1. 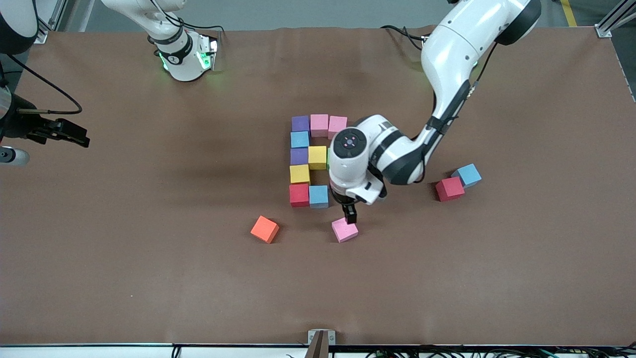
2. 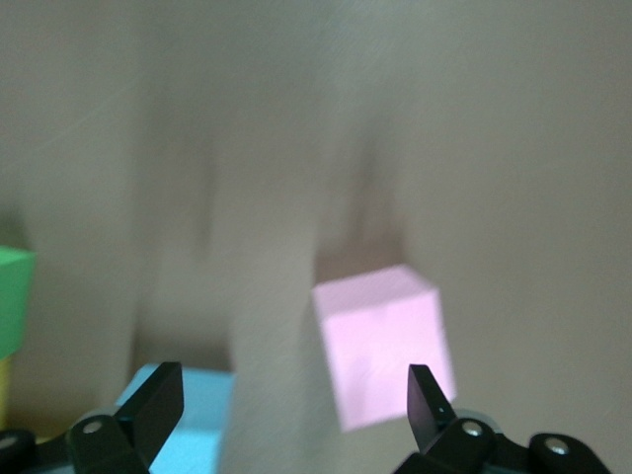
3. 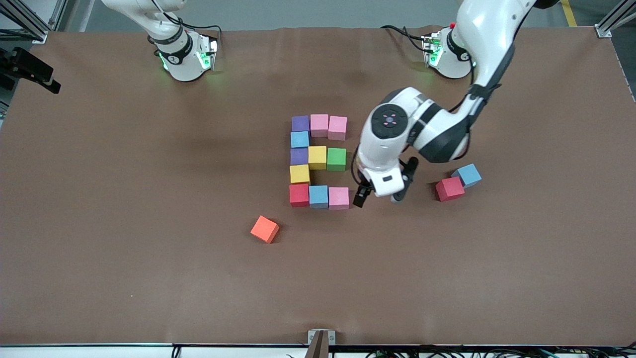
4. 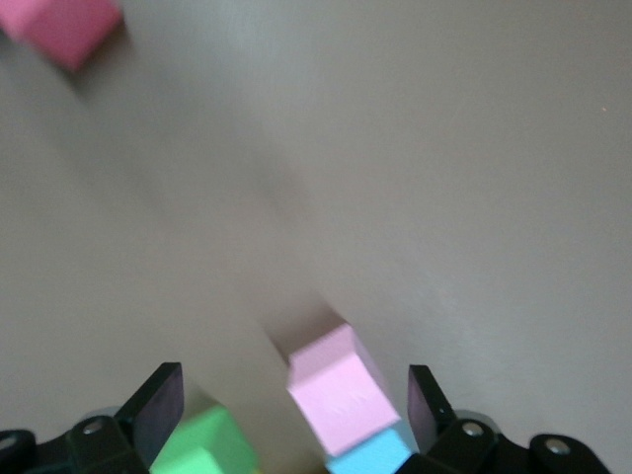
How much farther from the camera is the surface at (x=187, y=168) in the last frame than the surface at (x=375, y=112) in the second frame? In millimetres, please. 79 millimeters
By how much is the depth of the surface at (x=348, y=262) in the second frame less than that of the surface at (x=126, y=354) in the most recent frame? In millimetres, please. 89 millimeters
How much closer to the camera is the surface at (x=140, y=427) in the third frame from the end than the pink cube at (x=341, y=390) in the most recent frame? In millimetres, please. 158 millimeters
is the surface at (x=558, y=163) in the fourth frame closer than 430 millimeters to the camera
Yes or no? Yes
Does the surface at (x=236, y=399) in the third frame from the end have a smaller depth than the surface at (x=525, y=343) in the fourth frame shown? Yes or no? Yes
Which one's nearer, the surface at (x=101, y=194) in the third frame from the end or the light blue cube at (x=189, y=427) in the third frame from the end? The light blue cube at (x=189, y=427) in the third frame from the end
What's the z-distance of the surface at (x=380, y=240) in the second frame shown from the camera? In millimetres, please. 247 millimeters
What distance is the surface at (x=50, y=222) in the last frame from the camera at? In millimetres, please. 319 millimeters
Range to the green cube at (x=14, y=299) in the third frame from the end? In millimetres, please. 220 millimeters
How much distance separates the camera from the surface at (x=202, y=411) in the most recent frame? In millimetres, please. 345 millimeters
